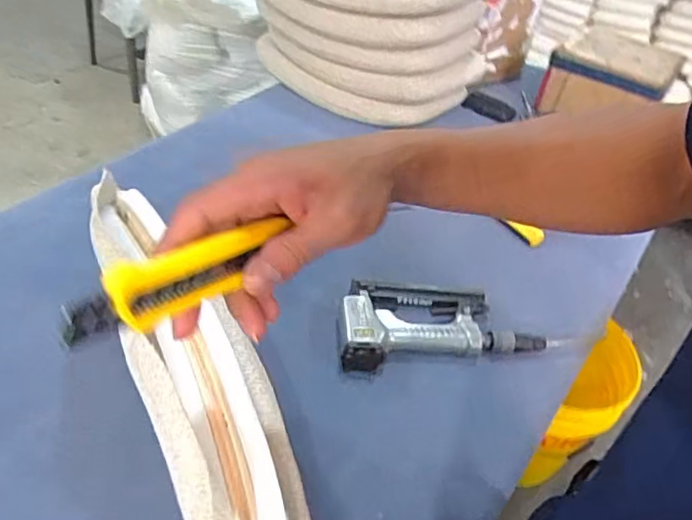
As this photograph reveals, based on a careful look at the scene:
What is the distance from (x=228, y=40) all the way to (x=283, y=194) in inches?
65.84

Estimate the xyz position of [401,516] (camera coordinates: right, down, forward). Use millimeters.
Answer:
(54, 250, 560)

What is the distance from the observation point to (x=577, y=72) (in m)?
1.121

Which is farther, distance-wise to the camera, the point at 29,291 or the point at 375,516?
the point at 29,291

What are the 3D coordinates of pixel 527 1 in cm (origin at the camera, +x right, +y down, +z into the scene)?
(36.7, -52.4, 116.9)

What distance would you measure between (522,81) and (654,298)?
101.1 cm

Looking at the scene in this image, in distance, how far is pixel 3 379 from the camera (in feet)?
1.991

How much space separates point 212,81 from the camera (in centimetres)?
192.6

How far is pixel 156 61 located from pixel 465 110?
1189mm

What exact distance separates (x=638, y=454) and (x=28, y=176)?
221.8 cm

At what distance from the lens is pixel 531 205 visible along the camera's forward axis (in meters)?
0.372

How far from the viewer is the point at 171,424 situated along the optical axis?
1.161ft

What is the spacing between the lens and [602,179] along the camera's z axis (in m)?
0.372

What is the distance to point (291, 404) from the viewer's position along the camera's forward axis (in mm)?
597

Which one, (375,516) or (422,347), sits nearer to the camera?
(375,516)

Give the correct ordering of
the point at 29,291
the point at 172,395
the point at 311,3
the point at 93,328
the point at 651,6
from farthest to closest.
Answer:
1. the point at 651,6
2. the point at 311,3
3. the point at 29,291
4. the point at 172,395
5. the point at 93,328

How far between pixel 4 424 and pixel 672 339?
1.893m

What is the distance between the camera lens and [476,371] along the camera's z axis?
69.9 cm

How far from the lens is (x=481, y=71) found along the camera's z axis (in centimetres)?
107.3

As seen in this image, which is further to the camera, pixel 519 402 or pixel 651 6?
pixel 651 6

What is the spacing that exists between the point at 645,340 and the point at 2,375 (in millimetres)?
1853

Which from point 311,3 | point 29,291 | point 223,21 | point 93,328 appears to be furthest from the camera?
point 223,21

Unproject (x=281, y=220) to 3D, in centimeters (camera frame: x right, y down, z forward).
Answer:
(-3.5, -2.2, 31.0)
